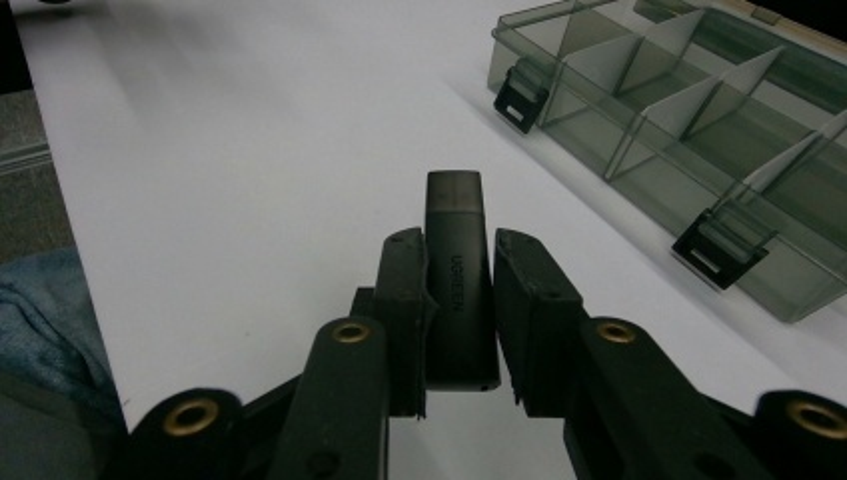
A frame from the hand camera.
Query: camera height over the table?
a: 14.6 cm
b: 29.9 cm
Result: a
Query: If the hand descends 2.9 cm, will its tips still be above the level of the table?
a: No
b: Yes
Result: b
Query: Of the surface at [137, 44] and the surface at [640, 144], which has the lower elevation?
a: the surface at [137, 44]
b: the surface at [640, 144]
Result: a
